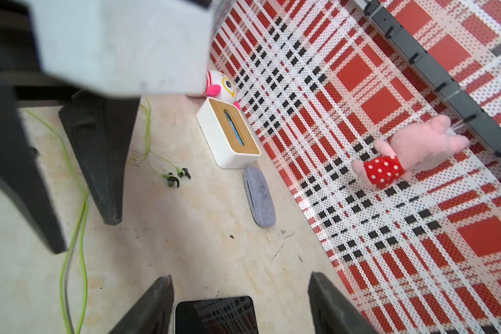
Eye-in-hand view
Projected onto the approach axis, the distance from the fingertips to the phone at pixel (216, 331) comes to 12 cm.
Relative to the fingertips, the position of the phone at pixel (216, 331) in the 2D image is lower.
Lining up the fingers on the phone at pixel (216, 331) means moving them 3 cm left and 25 cm down.
